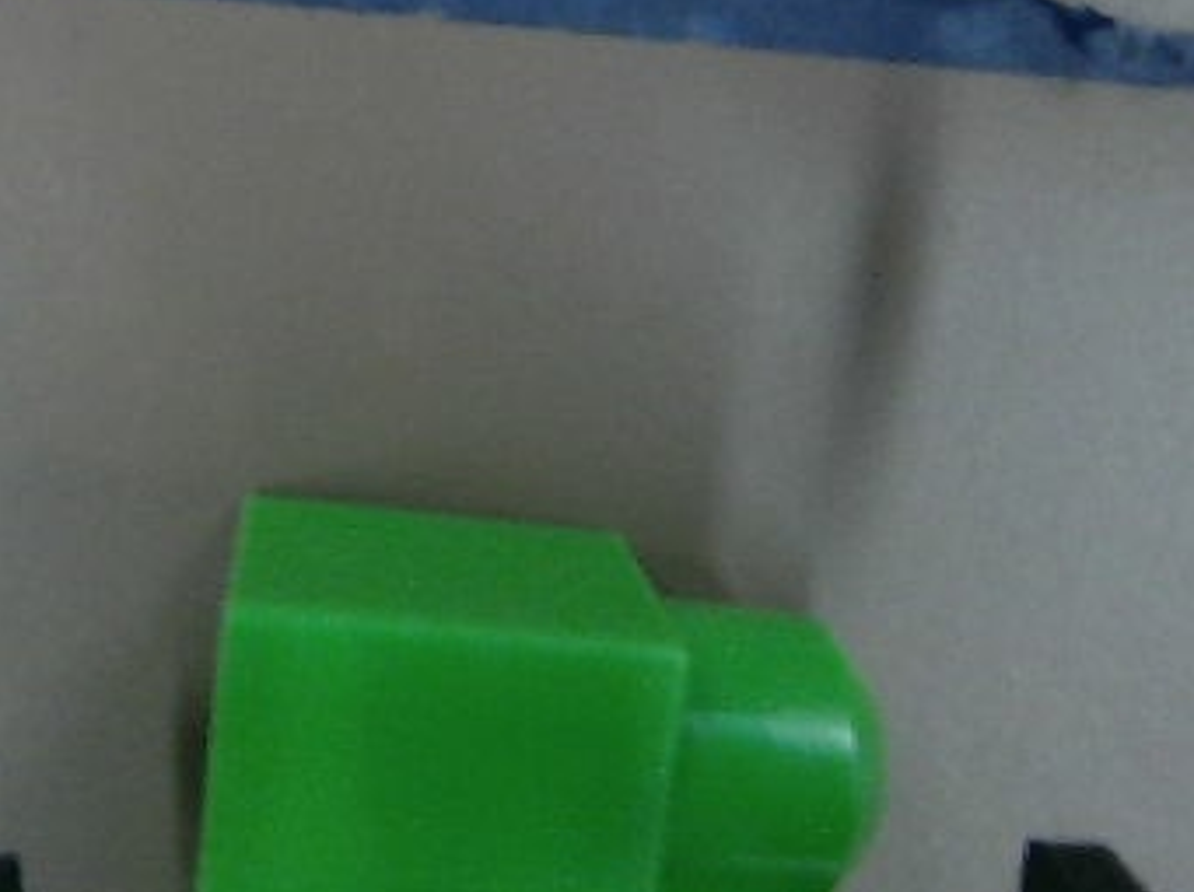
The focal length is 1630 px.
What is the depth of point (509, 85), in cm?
15.4
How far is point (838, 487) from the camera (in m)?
0.162
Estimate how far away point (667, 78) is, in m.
0.154
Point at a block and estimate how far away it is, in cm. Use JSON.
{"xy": [456, 830], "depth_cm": 13.0}
